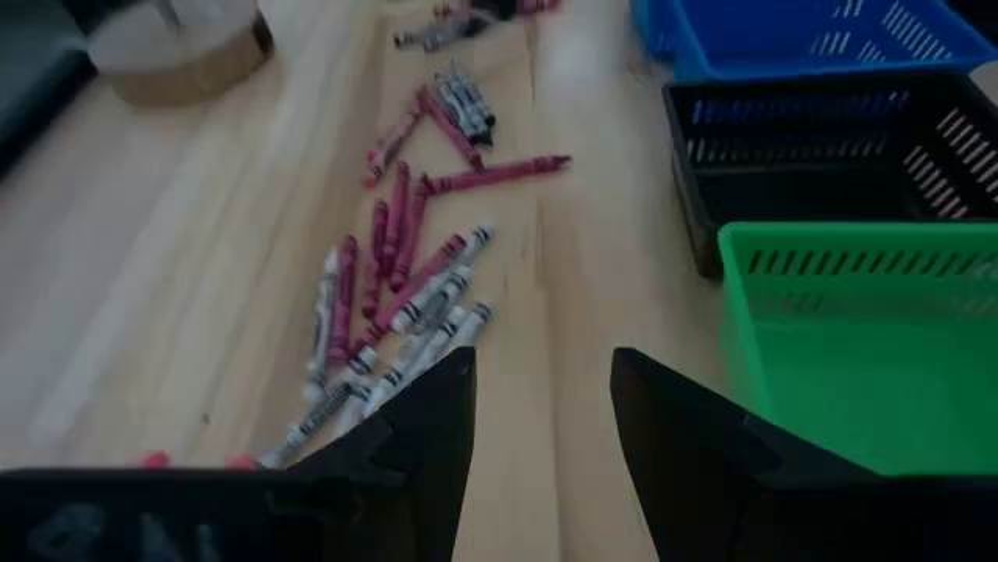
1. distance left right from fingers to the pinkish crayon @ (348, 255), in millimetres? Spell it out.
left by ninety-seven millimetres
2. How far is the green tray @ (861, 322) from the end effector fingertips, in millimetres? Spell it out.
two hundred four millimetres
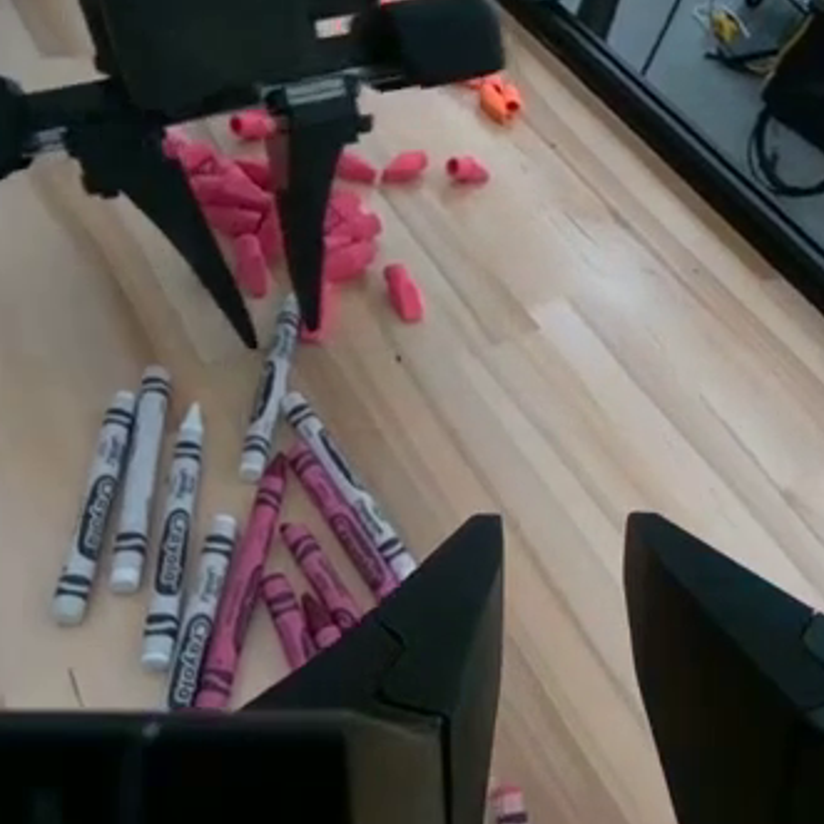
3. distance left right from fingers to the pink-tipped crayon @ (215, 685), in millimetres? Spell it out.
left by eighty-seven millimetres
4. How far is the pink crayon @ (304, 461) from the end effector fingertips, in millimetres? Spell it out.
one hundred eighty millimetres
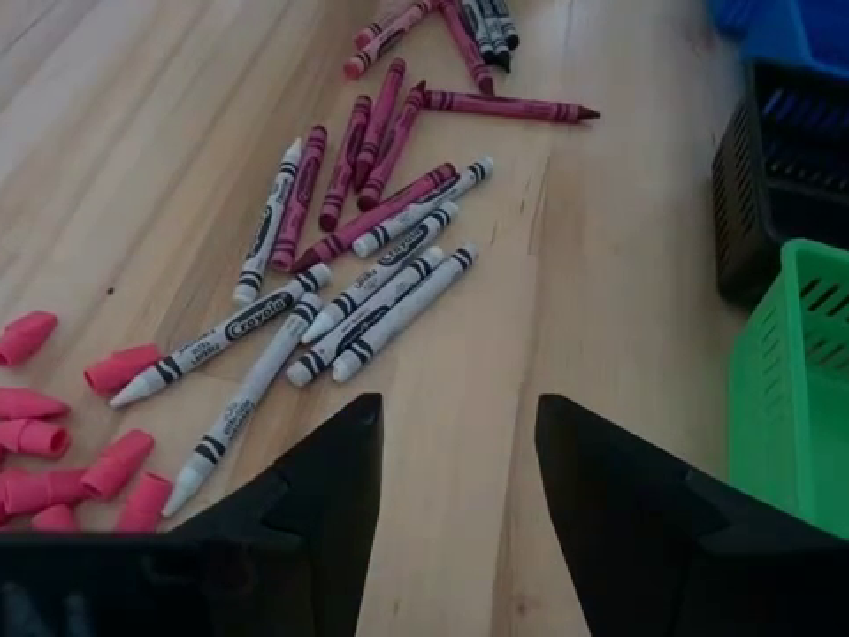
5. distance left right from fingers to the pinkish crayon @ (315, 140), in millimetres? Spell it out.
left by fifty-five millimetres
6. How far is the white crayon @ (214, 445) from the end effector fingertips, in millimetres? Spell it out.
one hundred thirteen millimetres
